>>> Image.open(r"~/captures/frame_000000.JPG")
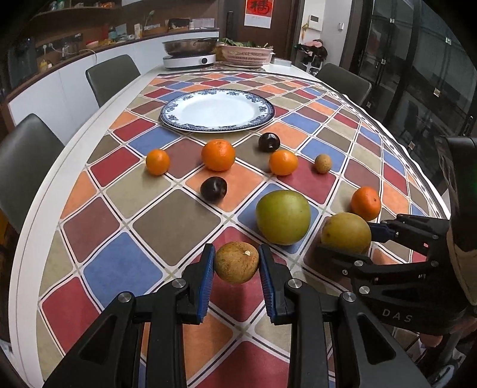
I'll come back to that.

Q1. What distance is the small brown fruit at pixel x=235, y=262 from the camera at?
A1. 99 millimetres

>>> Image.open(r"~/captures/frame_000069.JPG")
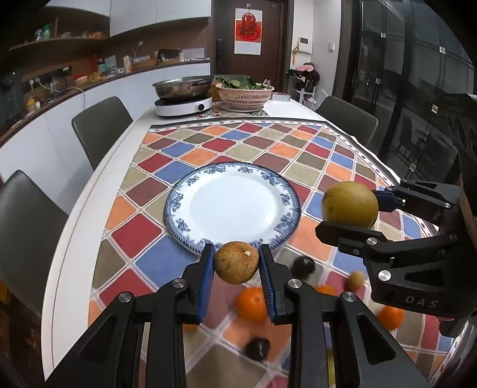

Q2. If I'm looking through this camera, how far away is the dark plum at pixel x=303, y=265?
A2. 202 millimetres

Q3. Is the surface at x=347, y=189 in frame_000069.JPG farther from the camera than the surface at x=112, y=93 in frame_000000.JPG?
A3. no

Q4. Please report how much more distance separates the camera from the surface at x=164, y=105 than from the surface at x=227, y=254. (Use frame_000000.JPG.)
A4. 246 millimetres

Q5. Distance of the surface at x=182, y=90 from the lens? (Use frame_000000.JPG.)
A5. 417 millimetres

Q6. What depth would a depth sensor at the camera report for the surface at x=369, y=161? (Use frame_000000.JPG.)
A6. 272 millimetres

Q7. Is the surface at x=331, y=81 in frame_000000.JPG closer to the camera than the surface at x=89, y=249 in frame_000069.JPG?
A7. no

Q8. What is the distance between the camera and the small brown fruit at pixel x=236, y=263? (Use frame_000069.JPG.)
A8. 100 millimetres

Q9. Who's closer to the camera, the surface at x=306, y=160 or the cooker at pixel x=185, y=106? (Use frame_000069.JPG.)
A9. the surface at x=306, y=160

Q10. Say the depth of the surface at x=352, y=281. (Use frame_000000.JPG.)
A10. 99 millimetres

